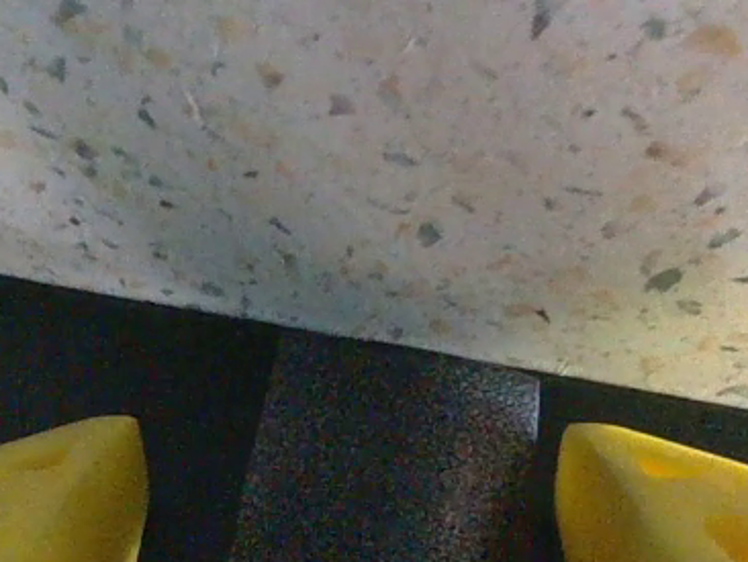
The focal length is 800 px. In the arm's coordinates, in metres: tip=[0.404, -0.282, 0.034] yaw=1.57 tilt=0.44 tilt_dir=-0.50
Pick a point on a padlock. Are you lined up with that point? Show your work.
Padlock: pixel (389, 469)
Going straight down, the gripper lands at: (347, 462)
Gap right in the image ≈ 0.005 m
Gap up in the image ≈ 0.008 m
Image right, in the arm's axes = (cos(yaw), sin(yaw)) = (cos(1.57), sin(1.57)) = (0.001, 1.000)
Image up, in the arm's axes = (-sin(yaw), cos(yaw)) = (-1.000, 0.001)
Move = gap right * image right + gap up * image up = 0.005 * (0.001, 1.000) + 0.008 * (-1.000, 0.001) = (-0.008, 0.005) m
New position = tip + move = (0.404, -0.282) + (-0.008, 0.005) = (0.396, -0.277) m
Length of the move = sqrt((-0.008)^2 + 0.005^2) = 0.009 m
Lined up (within 0.02 m)? 0.009 < 0.02, so yes
